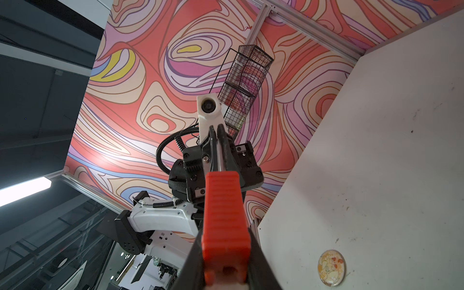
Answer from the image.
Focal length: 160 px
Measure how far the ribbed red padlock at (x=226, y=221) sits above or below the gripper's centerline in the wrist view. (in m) 0.026 m up.
